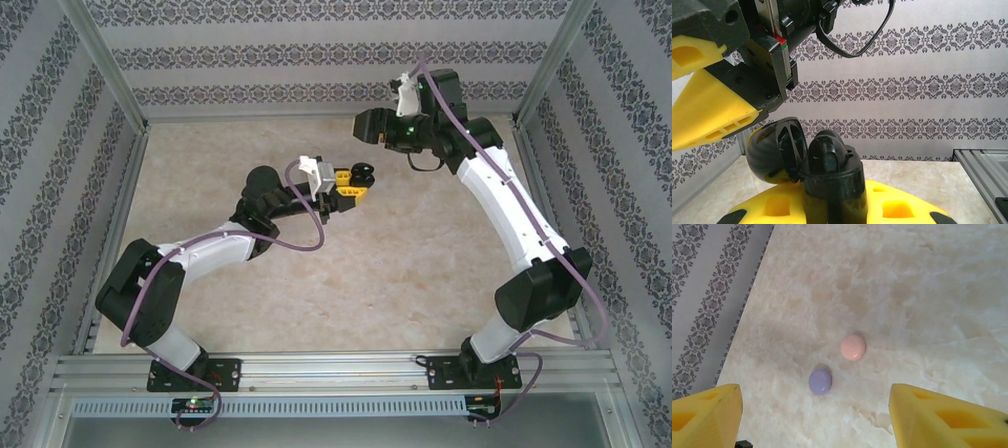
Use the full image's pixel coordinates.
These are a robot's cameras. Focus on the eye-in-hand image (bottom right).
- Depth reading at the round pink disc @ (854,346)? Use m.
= 0.437
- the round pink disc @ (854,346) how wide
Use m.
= 0.048
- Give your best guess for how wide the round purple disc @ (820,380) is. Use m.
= 0.046
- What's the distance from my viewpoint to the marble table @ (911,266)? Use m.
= 0.432
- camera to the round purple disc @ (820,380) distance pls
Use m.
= 0.460
